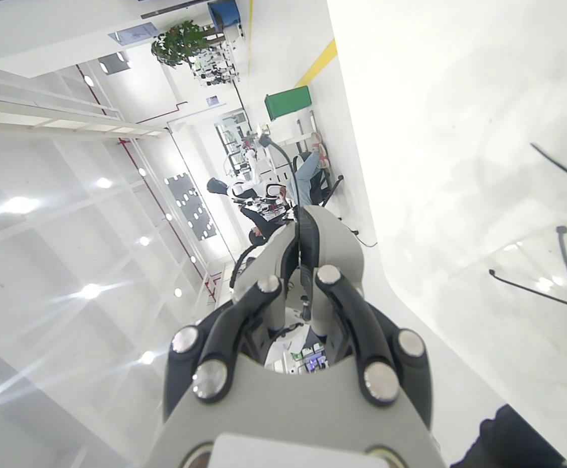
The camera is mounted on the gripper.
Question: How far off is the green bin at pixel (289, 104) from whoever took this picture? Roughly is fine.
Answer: 226 cm

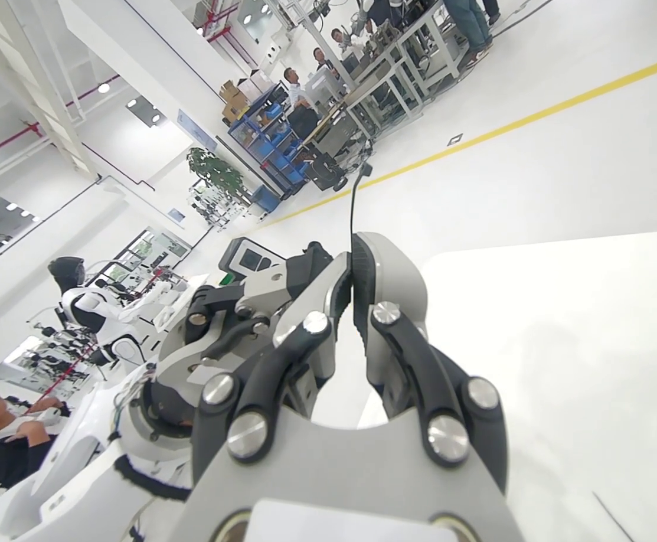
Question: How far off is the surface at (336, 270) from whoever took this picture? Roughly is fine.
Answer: 12 cm

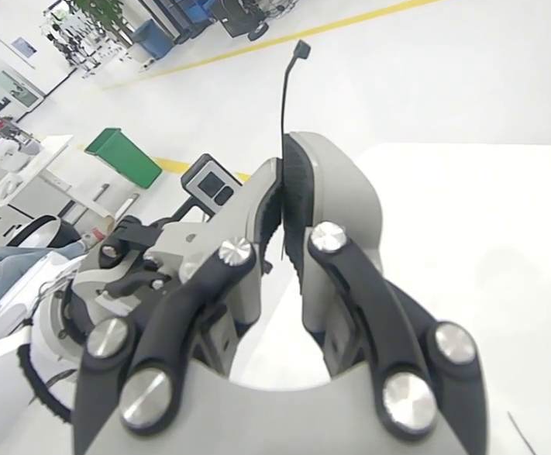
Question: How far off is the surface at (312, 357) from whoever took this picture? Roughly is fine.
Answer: 44 cm

